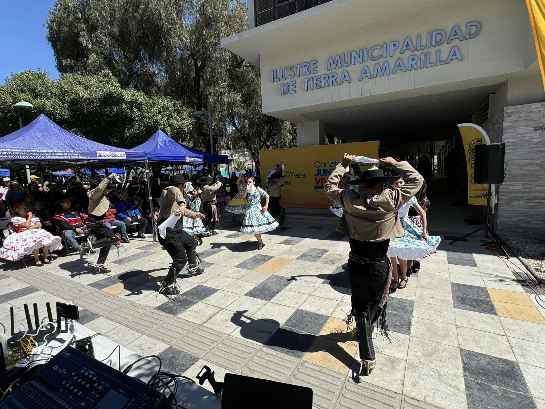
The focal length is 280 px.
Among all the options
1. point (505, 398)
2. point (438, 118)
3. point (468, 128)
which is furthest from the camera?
point (438, 118)

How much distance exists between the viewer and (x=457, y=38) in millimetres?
7215

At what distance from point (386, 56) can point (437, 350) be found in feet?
26.2

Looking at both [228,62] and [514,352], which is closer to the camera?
[514,352]

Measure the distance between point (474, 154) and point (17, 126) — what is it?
19041mm

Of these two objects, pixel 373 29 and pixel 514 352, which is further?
pixel 373 29

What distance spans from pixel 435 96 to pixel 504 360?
860 centimetres

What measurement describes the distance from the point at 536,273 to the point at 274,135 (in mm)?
18180

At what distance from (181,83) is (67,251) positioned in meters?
13.0

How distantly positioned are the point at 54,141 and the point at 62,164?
4.09m

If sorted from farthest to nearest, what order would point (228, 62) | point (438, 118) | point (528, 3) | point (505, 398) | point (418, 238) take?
point (228, 62) > point (438, 118) > point (528, 3) > point (418, 238) > point (505, 398)

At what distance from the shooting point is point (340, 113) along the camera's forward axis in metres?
11.4

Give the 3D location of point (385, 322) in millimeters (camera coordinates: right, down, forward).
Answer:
(1316, 1365, 3236)

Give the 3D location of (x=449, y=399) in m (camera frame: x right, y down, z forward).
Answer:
(1.54, 1.70, 2.43)

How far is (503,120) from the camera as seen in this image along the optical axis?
23.0 ft

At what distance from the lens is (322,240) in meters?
7.64

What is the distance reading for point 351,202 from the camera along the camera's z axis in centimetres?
268

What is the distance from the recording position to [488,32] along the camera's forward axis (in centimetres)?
688

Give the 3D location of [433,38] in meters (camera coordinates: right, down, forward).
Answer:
(4.33, -4.47, 7.49)

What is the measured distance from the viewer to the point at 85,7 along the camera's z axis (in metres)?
16.1

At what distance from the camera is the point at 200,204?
7.73m

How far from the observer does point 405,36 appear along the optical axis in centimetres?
785
